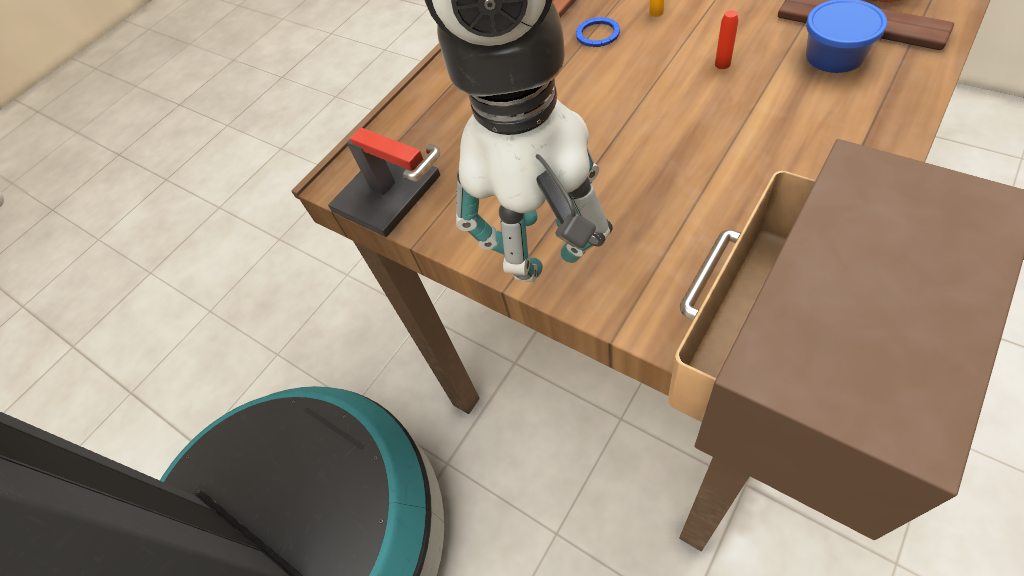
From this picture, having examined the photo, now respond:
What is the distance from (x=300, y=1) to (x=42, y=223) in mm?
1387

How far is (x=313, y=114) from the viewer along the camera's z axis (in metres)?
2.217

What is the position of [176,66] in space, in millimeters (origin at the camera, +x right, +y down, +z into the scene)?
(-1421, -938, 2534)

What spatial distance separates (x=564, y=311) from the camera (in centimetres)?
66.9

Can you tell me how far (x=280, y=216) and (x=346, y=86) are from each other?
63.9 cm

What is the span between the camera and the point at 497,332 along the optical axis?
159.3 centimetres

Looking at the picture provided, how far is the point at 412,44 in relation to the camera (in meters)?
2.364

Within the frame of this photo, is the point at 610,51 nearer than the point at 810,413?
No

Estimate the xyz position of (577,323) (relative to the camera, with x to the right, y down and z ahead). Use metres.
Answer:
(0.072, 0.039, 0.658)

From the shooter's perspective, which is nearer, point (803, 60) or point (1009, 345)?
point (803, 60)

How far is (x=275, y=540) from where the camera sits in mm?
1121

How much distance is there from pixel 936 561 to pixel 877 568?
112 millimetres

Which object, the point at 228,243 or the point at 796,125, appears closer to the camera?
the point at 796,125

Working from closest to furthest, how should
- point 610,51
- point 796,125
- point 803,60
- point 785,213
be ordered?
point 785,213 → point 796,125 → point 803,60 → point 610,51

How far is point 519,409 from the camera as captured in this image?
1466 millimetres

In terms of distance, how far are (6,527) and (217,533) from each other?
456 mm

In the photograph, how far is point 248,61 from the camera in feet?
8.112

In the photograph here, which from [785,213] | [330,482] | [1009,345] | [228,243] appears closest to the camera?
[785,213]

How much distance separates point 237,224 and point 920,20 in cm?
186.1

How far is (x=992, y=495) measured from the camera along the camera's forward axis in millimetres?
1213

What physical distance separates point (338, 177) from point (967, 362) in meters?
0.735

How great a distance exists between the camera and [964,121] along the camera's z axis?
174.2cm

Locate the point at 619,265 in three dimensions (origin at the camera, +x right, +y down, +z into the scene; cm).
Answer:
(12.4, -2.6, 69.2)
